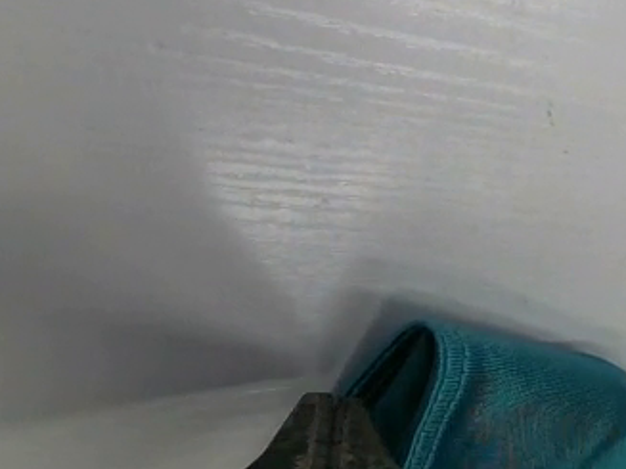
Operator: So is the cloth seen at (527,439) left of the fingers, or right of them?
Robot: Right.
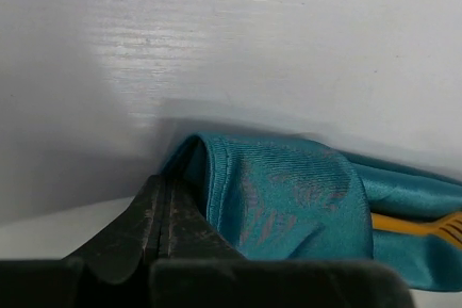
Operator: So is the cloth seen at (283,196) left of the fingers, or right of them?
Robot: Right.
